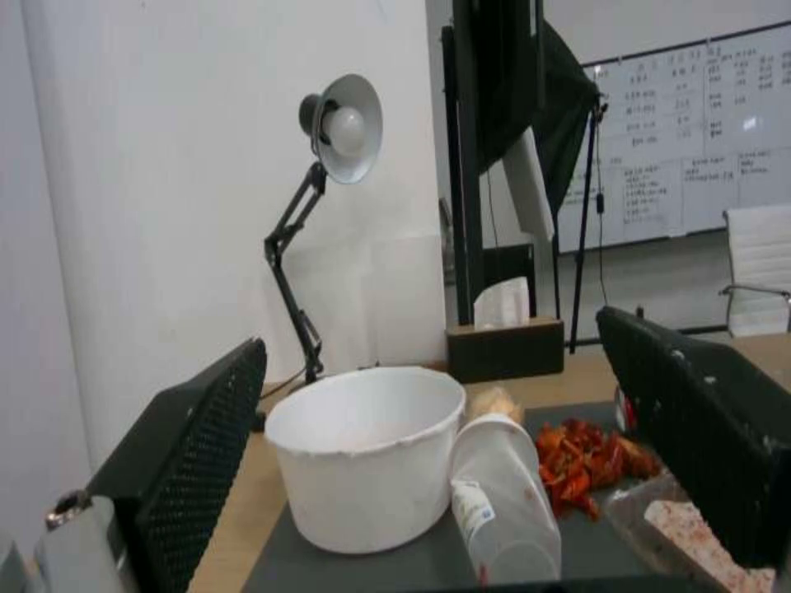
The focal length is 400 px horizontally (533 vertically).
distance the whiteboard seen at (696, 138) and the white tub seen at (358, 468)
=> 297 centimeters.
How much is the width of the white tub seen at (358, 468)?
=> 17 centimeters.
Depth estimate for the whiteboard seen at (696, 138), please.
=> 246 centimeters.
